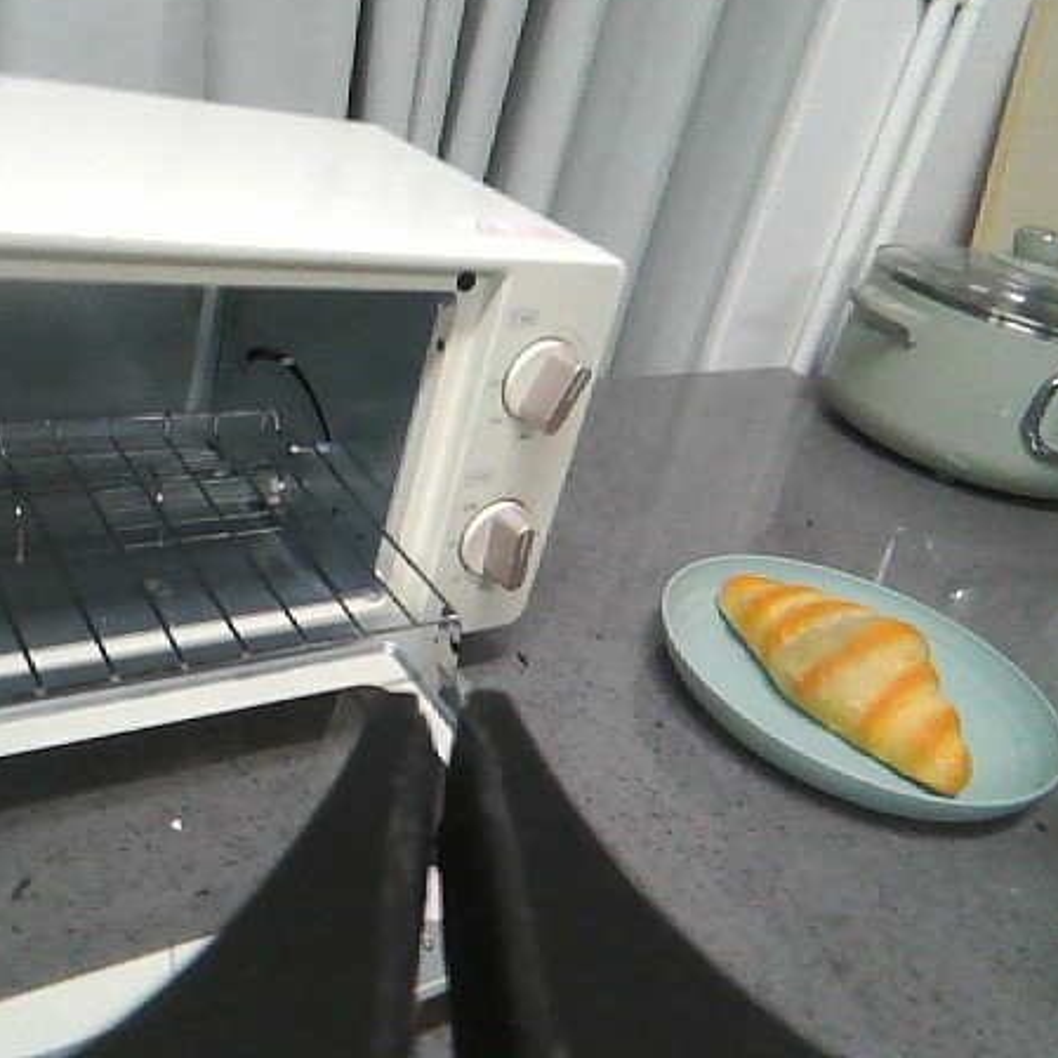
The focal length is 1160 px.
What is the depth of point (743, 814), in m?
0.50
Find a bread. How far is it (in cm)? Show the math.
Location: (856, 668)
Edge pixels: (726, 583), (963, 736)
Span in the image = sqrt((963 - 726)^2 + (736 - 583)^2) = 282 px
Actual span ≈ 14.0 cm
Distance = focal length * actual span / span in the image = 1160 * 14.0 / 282 = 57.6 cm
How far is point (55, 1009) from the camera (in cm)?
30.4
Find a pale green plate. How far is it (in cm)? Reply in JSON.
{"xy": [1019, 745], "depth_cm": 59.2}
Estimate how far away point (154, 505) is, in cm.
53.7
